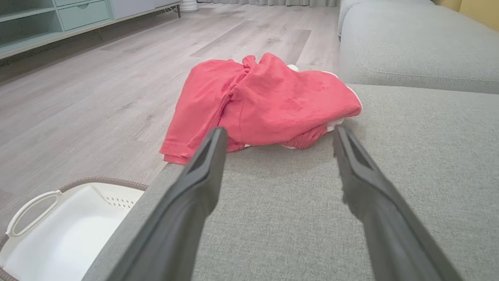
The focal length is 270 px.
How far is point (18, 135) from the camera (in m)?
1.024
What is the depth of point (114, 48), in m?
2.003
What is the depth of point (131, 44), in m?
2.079
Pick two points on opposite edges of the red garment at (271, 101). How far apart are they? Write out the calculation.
True span ≈ 23.6 cm
Endpoints: (174, 115), (351, 91)
Span in the image = sqrt((351 - 174)^2 + (115 - 91)^2) = 179 px
